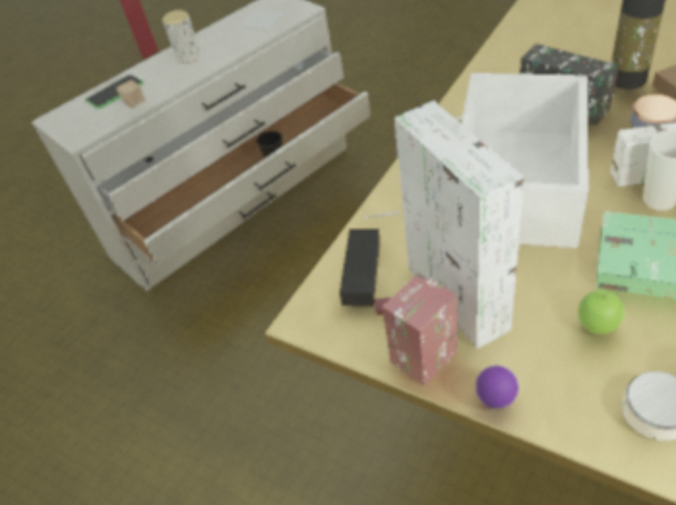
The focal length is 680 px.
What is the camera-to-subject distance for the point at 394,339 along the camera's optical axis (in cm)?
90.2

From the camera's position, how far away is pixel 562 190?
0.981m

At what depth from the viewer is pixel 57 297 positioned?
80.21 inches

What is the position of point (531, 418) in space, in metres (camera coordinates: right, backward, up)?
(0.255, -0.870, -0.219)

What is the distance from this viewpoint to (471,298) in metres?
0.894

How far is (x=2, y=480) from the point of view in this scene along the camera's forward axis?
1643 mm

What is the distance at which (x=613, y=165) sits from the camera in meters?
1.149

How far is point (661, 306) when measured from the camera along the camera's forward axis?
3.147 feet

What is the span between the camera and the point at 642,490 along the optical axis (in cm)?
79.2

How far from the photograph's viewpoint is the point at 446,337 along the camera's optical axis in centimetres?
90.3

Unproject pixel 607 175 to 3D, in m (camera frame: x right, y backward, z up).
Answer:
(0.472, -1.161, 0.135)
